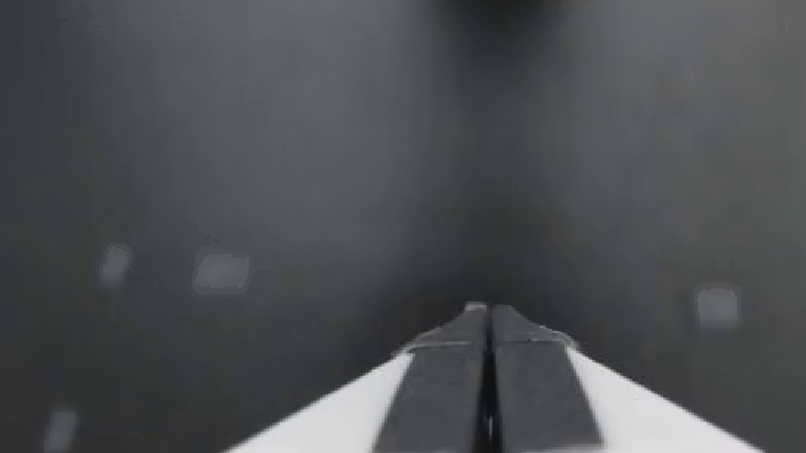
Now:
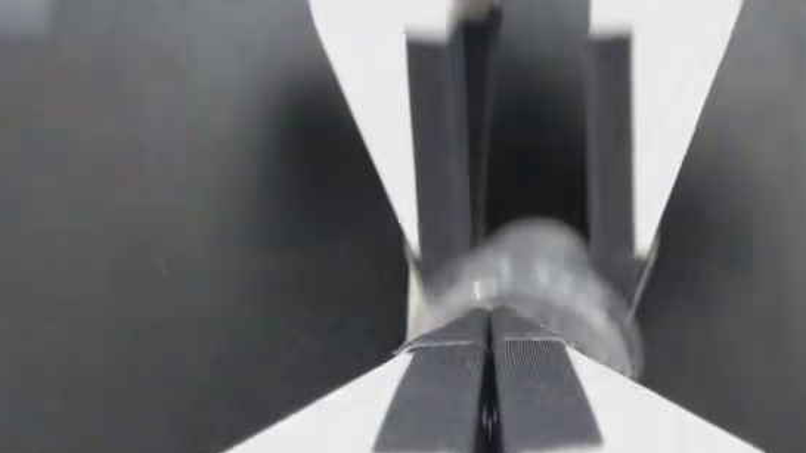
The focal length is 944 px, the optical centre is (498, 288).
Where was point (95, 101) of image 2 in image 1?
[272, 332]
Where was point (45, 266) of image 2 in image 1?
[241, 428]
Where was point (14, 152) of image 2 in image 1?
[224, 361]
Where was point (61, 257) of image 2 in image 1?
[251, 423]
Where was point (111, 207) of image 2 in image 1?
[281, 395]
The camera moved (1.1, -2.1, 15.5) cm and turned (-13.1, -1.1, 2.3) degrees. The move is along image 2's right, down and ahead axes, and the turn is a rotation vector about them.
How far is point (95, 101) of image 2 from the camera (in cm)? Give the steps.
Same point in image 1: (272, 332)
Lens distortion: small
Without the rotation = (272, 332) rotated by (13.1, 1.1, -2.3) degrees = (286, 123)
Disparity in x = 286 - 95 = 191 px
Pixels from centre = 286 - 498 = -212 px
Depth = (focal length × move right - pixels from centre × move ahead) / disparity = (944 × 1.1 - (-212) × 15.5) / 191 = (1038.4 - (-3286)) / 191 = 4324.4 / 191 = 22.6 cm
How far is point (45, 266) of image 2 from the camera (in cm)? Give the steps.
Same point in image 1: (241, 428)
Lens distortion: small
Without the rotation = (241, 428) rotated by (13.1, 1.1, -2.3) degrees = (264, 221)
Disparity in x = 264 - 45 = 219 px
Pixels from centre = 264 - 498 = -234 px
Depth = (focal length × move right - pixels from centre × move ahead) / disparity = (944 × 1.1 - (-234) × 15.5) / 219 = (1038.4 - (-3627)) / 219 = 4665.4 / 219 = 21.3 cm
